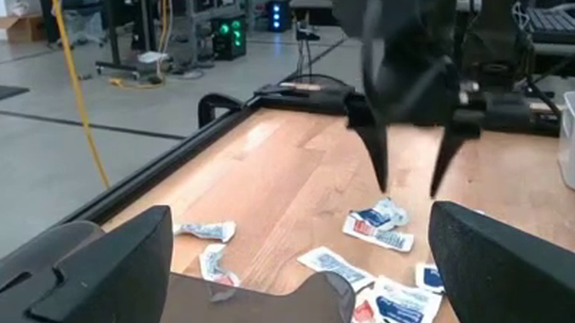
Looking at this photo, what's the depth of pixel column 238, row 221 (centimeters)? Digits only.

46.4

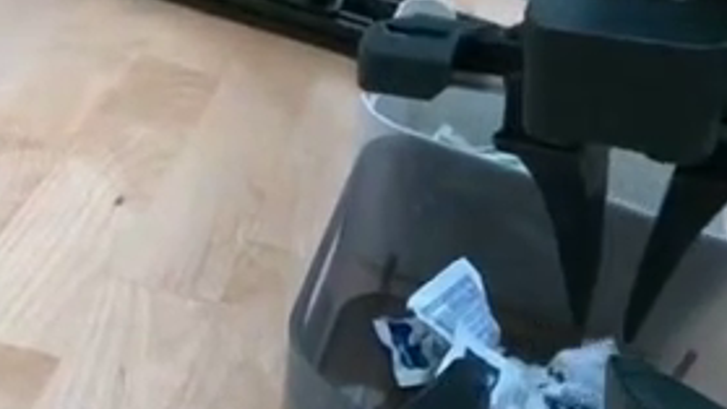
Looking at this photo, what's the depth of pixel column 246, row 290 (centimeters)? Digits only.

37.0

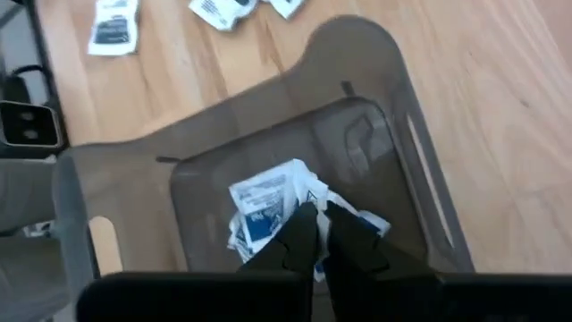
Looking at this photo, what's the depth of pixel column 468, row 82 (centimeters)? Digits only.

16.0

